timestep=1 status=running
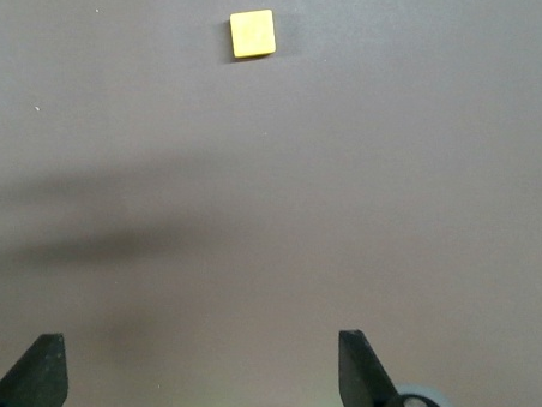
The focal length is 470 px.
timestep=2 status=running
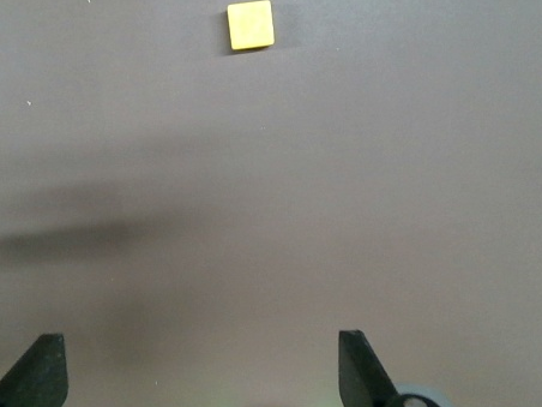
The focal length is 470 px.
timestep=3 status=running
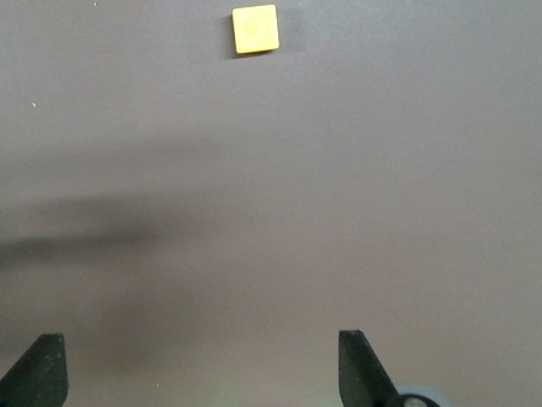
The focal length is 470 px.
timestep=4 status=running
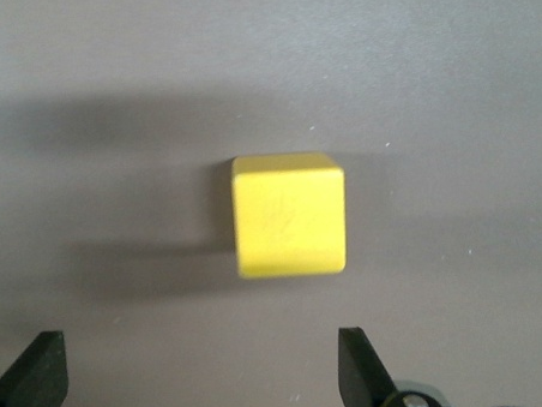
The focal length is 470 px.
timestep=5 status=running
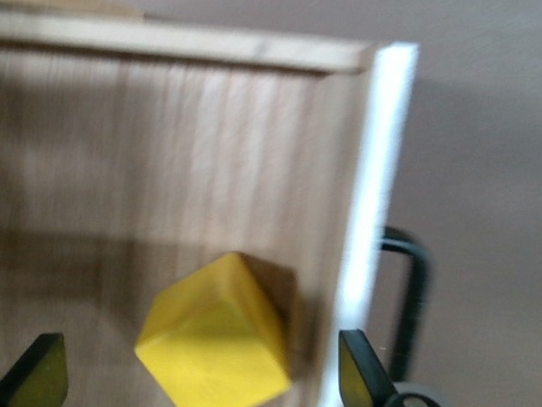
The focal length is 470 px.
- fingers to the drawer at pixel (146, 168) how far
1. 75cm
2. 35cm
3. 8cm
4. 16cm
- 3
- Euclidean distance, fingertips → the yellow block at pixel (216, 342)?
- 1cm
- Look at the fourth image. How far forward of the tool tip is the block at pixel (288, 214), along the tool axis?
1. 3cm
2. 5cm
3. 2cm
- 2
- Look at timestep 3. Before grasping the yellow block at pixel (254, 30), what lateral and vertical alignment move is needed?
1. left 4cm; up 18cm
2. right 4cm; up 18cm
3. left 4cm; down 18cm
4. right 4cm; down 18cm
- 2
